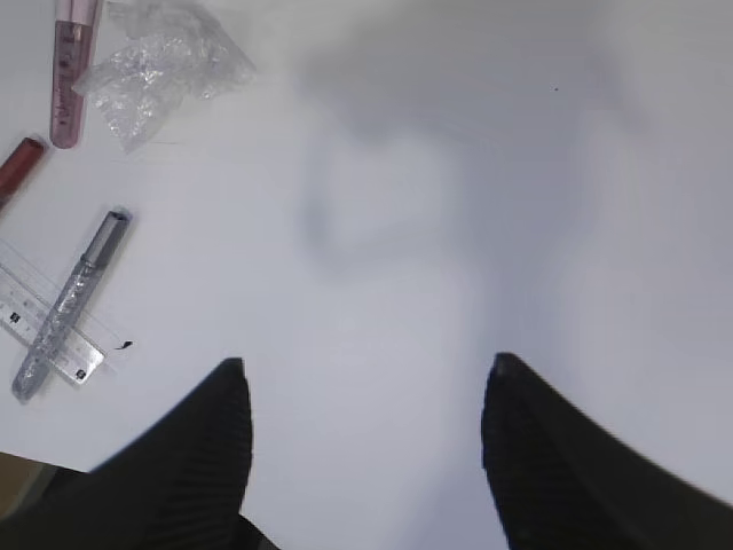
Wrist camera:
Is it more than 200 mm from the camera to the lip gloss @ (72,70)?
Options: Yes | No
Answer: Yes
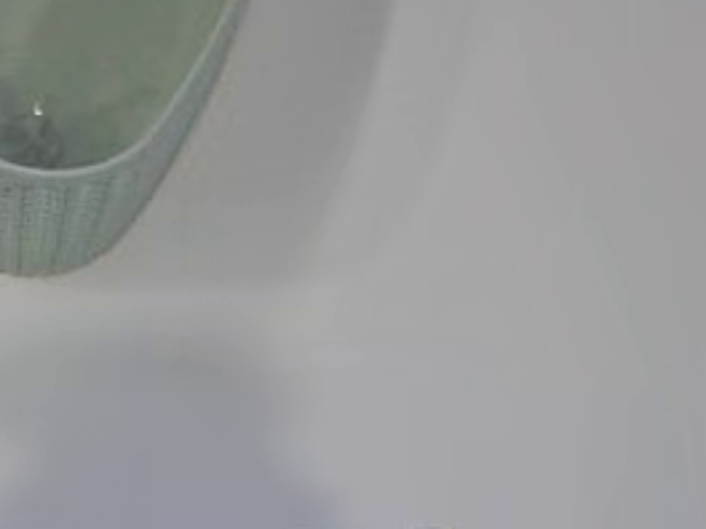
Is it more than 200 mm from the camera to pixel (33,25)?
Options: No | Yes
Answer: Yes
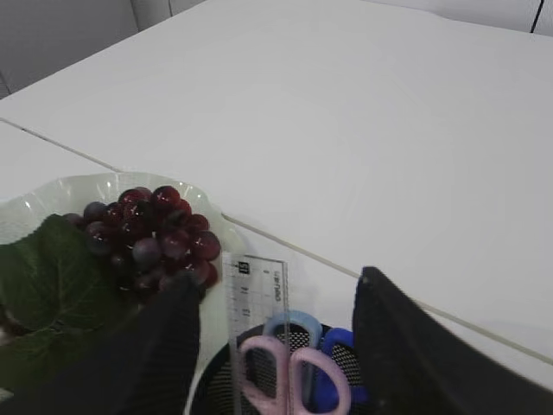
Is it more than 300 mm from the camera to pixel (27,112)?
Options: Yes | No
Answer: Yes
